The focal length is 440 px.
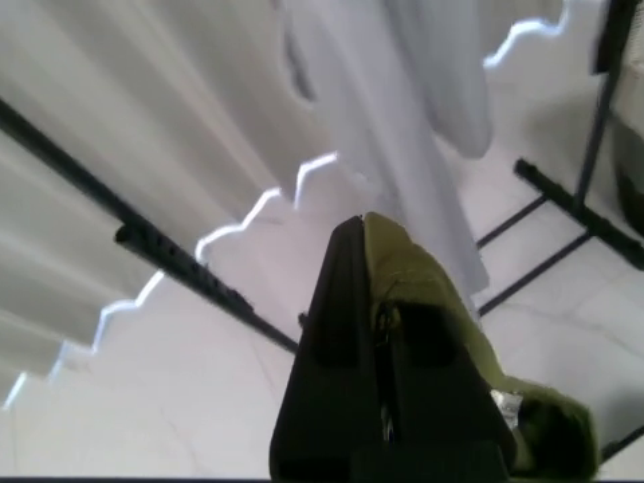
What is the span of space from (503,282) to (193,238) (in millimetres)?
900

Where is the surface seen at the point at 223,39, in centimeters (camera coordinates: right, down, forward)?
(-22.8, -46.8, 100.5)

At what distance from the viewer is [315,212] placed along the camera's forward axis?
135.6 centimetres

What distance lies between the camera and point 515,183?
3.799 feet

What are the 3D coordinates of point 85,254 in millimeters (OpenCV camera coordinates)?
(-657, 35, 1208)

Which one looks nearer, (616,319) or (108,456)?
(616,319)

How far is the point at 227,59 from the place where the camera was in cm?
104.1

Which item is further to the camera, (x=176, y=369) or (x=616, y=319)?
(x=176, y=369)

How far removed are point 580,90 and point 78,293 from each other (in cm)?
158.3

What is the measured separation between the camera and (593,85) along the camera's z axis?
123.4 cm

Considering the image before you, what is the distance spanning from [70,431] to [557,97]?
172.7 cm

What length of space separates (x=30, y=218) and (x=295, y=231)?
0.694 metres

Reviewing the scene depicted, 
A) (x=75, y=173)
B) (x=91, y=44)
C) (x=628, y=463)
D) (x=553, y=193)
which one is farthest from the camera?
(x=553, y=193)

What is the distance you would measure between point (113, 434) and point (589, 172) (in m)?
1.382

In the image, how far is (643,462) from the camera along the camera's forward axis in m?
0.602

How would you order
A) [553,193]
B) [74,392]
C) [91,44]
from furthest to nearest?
[74,392] > [553,193] > [91,44]

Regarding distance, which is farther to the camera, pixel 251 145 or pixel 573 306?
pixel 251 145

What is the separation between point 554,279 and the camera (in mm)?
1006

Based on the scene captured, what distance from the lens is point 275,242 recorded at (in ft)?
4.433

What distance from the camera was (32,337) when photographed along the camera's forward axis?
4.209 ft

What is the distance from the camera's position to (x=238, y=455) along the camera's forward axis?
107.0 centimetres

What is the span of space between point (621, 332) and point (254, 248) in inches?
38.56

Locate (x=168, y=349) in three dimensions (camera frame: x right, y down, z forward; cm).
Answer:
(-45.6, 32.1, 129.4)
